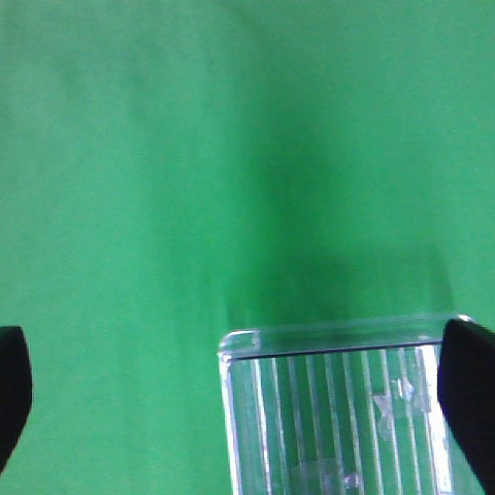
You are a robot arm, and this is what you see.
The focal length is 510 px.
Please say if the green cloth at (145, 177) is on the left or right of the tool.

left

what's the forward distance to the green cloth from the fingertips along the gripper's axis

20.6 cm

